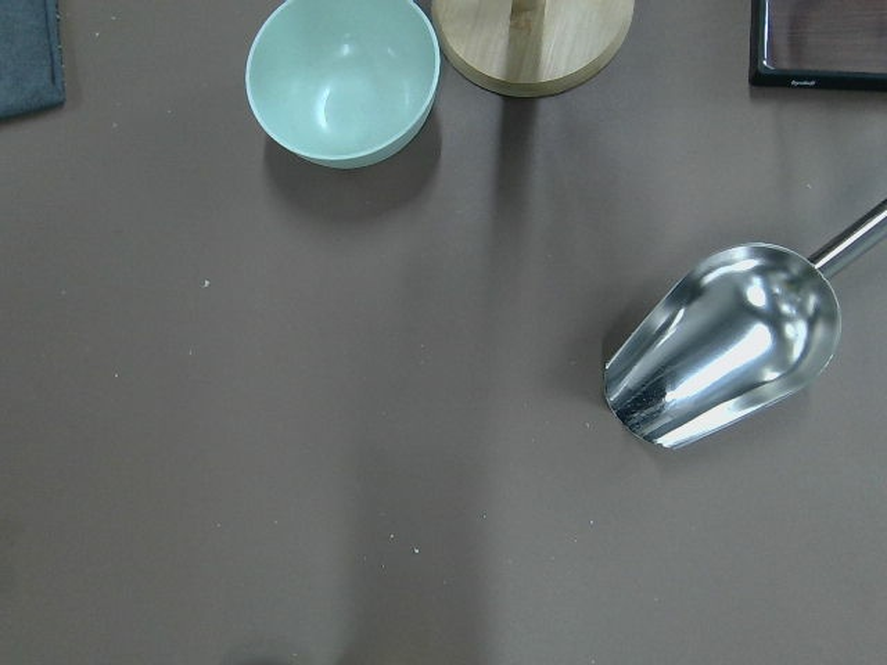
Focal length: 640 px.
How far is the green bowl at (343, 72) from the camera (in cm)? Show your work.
Real size ≈ 13.2 cm
Edge pixels: (246, 83), (437, 83)
Size in the image = 437 - 246 = 191 px
Distance = focal length × real size / size in the image = 640 × 13.2 / 191 = 44.2 cm
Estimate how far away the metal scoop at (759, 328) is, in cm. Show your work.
Real size ≈ 9.8 cm
Edge pixels: (722, 250), (791, 393)
Size in the image = √((791 - 722)² + (393 - 250)²) = 159 px
Distance = focal length × real size / size in the image = 640 × 9.8 / 159 = 39.4 cm
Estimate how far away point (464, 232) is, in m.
0.466
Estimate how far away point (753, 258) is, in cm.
40.6
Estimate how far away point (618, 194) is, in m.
0.459
